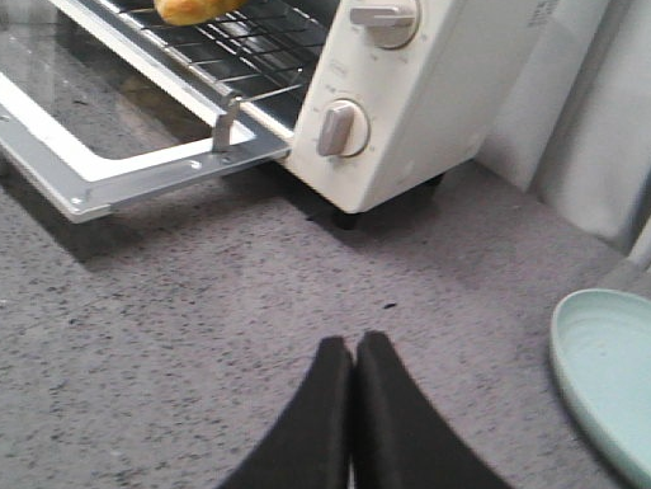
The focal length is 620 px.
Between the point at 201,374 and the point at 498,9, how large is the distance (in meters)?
0.28

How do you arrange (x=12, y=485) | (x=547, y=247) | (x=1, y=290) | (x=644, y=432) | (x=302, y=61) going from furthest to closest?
1. (x=302, y=61)
2. (x=547, y=247)
3. (x=644, y=432)
4. (x=1, y=290)
5. (x=12, y=485)

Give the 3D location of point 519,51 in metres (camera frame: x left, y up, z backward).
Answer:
(-0.151, 0.150, -0.472)

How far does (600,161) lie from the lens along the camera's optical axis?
1.997ft

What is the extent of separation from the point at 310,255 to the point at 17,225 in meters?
0.17

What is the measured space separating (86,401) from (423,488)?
23.5 centimetres

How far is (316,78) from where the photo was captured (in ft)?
1.31

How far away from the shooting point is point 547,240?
559 mm

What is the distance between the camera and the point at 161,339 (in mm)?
312

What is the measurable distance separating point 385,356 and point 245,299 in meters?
0.26

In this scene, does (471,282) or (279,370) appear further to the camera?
(471,282)

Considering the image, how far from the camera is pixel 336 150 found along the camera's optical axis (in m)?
0.39

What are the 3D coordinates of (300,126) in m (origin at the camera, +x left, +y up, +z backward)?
(0.017, 0.080, -0.417)

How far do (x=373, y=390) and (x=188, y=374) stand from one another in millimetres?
225

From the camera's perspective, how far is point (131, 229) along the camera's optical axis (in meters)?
0.37

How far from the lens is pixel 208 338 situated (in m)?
0.32

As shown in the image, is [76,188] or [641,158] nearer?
[76,188]

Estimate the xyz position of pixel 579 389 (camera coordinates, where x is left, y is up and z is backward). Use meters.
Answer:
(-0.145, -0.083, -0.354)

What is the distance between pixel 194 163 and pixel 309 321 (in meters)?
0.12

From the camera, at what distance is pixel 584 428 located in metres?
0.36

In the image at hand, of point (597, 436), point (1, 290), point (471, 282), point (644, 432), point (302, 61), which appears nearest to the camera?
point (1, 290)

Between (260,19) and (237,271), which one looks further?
(260,19)

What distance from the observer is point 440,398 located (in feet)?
1.14
